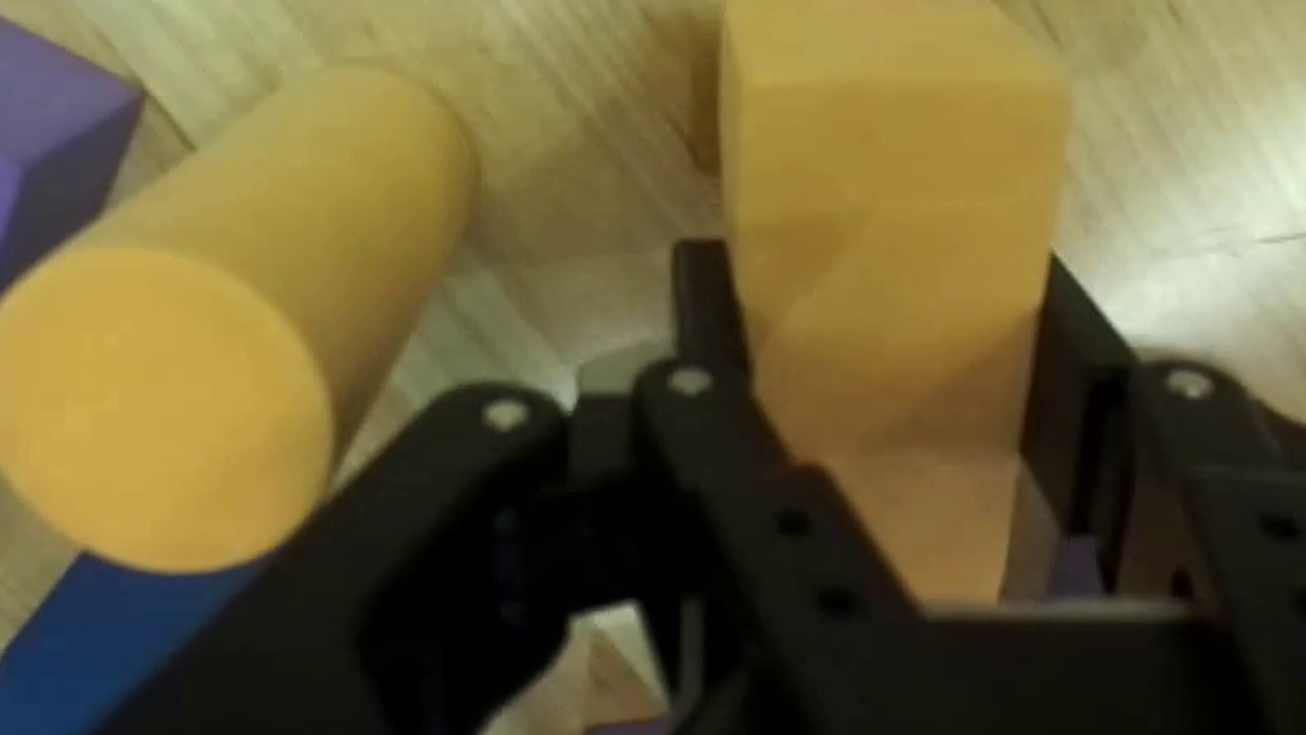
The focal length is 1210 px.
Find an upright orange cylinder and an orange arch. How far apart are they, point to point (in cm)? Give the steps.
Upright orange cylinder: pixel (160, 403), depth ≈ 12.4 cm
Orange arch: pixel (894, 141), depth ≈ 13.8 cm
Gap in the image plane ≈ 8.3 cm
Depth gap = 13.8 - 12.4 = 1.4 cm
Total distance = √(gap in the image plane² + depth gap²) = √(8.3² + 1.4²) = 8.4 cm
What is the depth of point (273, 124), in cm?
15.8
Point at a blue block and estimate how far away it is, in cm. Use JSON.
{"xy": [71, 669], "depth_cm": 17.6}
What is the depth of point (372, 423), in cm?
21.4
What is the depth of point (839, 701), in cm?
7.5
